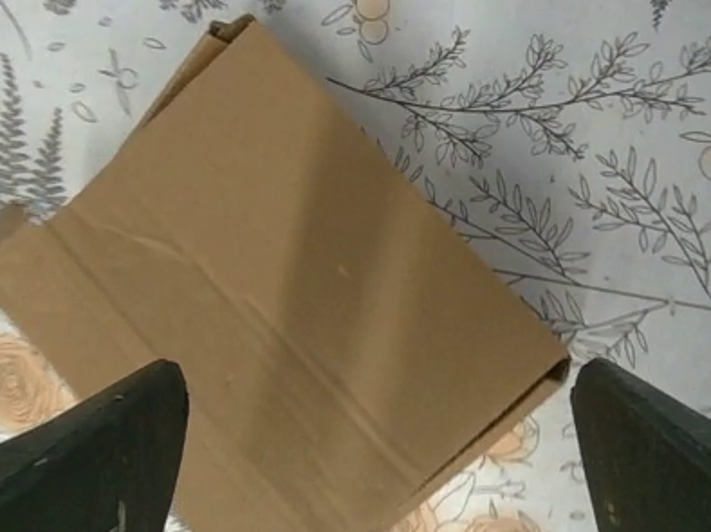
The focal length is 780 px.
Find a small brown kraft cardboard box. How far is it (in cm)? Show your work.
Pixel: (249, 258)
Edge pixels: (118, 156), (427, 497)
Size in the image = sqrt((427 - 118)^2 + (497 - 156)^2) = 460 px
Physical size ≈ 12.4 cm
Distance from the camera = focal length * physical size / size in the image = 780 * 12.4 / 460 = 21.0 cm
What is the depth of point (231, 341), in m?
0.209
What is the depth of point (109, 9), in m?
0.251
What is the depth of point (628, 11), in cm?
20.5
